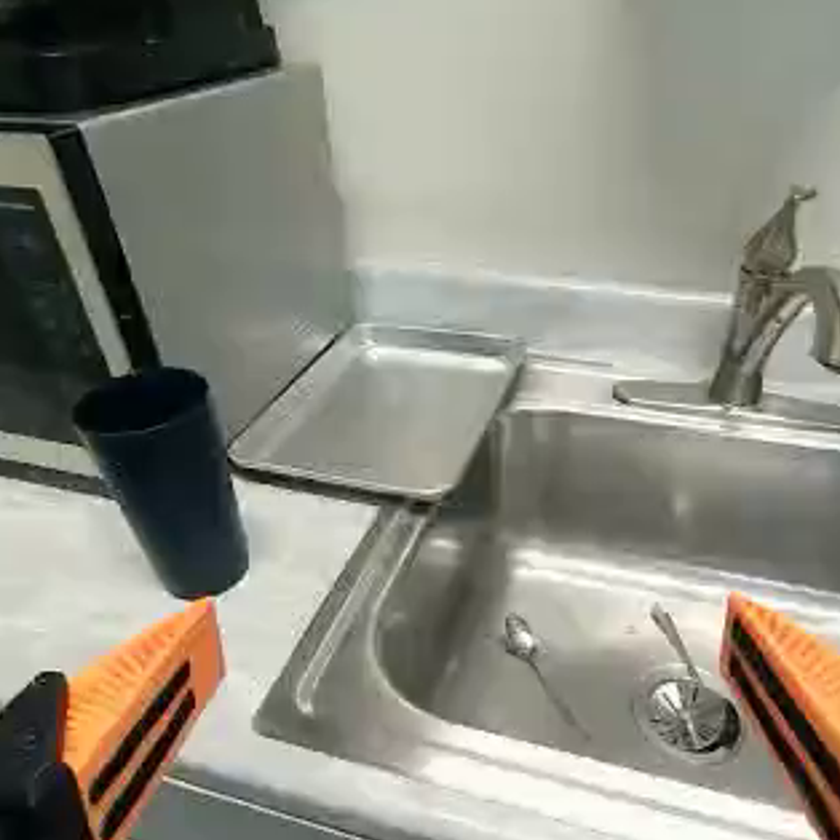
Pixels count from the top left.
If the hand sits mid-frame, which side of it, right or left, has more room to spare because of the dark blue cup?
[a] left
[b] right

[b] right

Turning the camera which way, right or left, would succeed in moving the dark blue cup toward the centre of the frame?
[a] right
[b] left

[b] left

